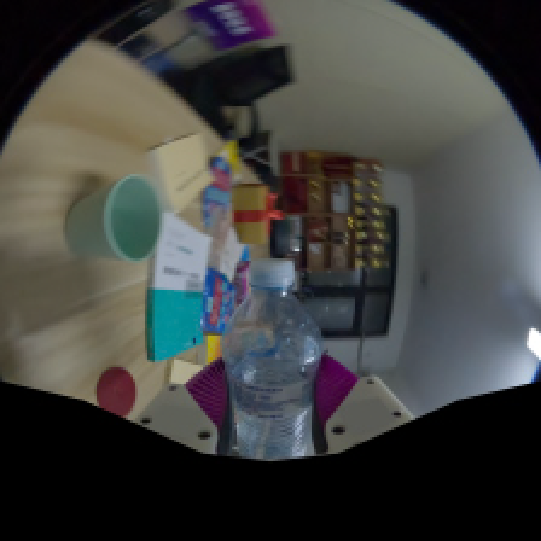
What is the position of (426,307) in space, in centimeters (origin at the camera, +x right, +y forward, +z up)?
(245.6, 263.9, -61.5)

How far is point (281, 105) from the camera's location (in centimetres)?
169.7

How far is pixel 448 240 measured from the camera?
2.08m

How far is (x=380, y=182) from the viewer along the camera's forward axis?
9.393 feet

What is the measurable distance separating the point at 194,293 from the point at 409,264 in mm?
3752

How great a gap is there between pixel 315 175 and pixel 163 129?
299.4 centimetres

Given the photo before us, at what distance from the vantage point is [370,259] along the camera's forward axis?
3.10 metres

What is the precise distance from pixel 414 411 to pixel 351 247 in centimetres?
285.4

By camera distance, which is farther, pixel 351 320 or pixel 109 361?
pixel 351 320

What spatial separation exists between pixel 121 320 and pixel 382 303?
12.633 ft

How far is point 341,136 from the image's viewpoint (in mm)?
2268

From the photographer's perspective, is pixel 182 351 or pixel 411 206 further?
pixel 411 206

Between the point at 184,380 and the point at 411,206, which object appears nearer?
the point at 184,380

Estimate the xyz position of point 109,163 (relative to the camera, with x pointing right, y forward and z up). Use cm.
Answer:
(-22.2, 19.2, 14.6)

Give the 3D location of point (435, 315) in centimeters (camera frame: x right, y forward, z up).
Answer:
(241.3, 232.8, -67.5)

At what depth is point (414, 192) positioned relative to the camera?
2911mm

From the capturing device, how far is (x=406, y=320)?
328.4 centimetres

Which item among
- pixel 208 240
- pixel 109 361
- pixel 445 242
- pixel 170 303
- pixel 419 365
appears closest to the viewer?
pixel 109 361

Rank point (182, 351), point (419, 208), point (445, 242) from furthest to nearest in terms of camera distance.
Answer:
point (419, 208), point (445, 242), point (182, 351)

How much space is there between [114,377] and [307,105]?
244.3 centimetres

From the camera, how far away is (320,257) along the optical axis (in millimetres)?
3219

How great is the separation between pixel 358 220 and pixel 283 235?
141.6cm

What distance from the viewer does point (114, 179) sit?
0.694ft
